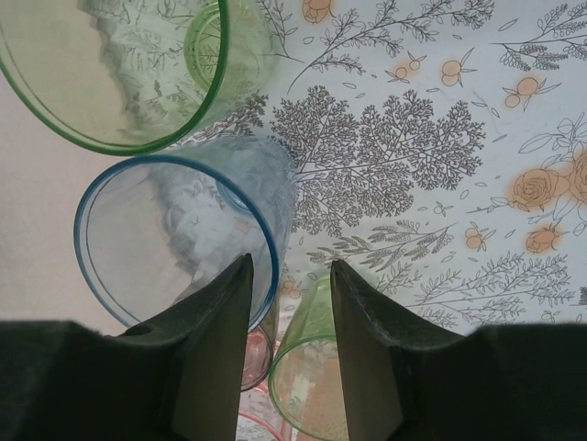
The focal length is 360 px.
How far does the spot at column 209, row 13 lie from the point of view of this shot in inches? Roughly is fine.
About 9 inches.

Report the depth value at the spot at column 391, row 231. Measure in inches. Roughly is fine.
About 11 inches.

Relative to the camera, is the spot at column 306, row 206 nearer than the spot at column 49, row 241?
Yes.

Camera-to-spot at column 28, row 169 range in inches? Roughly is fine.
About 11 inches.

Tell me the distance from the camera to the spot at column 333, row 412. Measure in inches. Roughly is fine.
About 10 inches.

